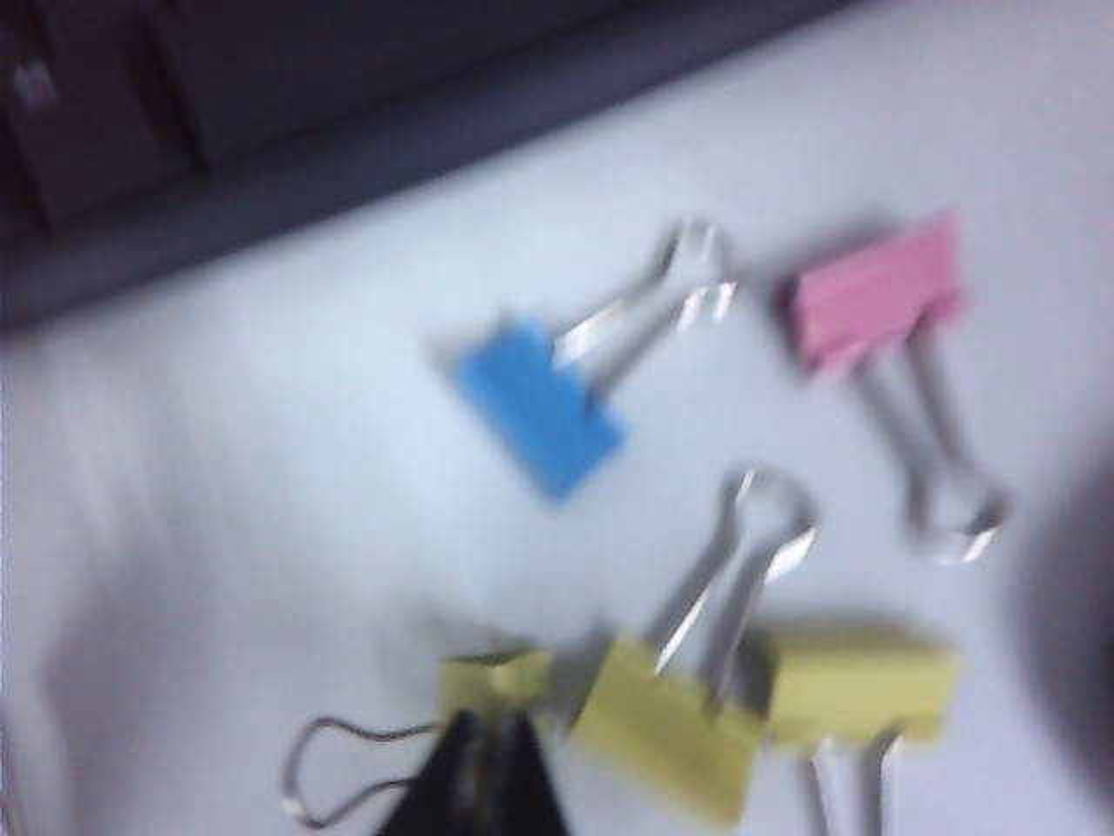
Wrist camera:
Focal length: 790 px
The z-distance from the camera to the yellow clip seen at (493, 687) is 0.11 m.
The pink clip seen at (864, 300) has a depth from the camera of 0.12 m.
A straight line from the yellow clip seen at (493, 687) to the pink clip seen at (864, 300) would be 0.08 m long.
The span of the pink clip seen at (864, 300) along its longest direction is 0.03 m.
